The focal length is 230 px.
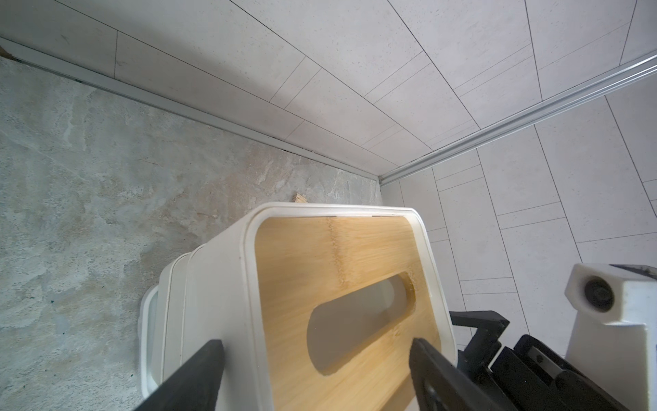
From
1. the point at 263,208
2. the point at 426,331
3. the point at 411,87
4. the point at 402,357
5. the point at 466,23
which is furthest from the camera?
the point at 411,87

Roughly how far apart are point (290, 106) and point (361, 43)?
0.174 meters

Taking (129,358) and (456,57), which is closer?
(129,358)

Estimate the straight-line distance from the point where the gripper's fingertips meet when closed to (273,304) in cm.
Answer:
2.7

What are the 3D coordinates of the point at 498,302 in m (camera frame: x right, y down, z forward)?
(0.500, 0.224, 0.636)

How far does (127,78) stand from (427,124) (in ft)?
2.074

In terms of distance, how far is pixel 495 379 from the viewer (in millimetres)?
226

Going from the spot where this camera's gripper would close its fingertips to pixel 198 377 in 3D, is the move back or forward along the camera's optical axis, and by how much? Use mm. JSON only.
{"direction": "back", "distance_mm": 23}

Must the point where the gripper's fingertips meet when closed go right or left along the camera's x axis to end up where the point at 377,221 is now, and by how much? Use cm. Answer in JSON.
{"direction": "right", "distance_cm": 4.7}

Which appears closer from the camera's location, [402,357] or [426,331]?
[402,357]

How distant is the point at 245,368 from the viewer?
8.3 centimetres

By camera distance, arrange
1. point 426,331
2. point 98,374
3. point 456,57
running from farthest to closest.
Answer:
point 456,57 > point 98,374 > point 426,331

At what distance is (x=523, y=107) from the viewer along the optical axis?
57.5 centimetres

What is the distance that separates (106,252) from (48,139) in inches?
5.87

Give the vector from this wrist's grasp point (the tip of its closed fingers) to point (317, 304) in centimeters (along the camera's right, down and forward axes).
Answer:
(-0.1, -0.5, 3.0)

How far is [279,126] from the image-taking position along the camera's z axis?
529 millimetres

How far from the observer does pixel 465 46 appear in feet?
1.289

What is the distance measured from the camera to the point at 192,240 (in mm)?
372

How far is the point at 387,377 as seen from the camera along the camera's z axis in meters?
0.150

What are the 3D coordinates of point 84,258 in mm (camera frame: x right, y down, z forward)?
(-292, 49, 285)

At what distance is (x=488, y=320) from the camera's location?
0.231 meters

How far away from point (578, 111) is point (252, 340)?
0.836m

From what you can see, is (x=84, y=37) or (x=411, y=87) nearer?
(x=84, y=37)

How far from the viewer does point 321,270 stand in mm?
132

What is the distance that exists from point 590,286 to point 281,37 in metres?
0.434

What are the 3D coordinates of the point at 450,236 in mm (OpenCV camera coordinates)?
(418, 62, 725)

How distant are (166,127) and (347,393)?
0.440 metres
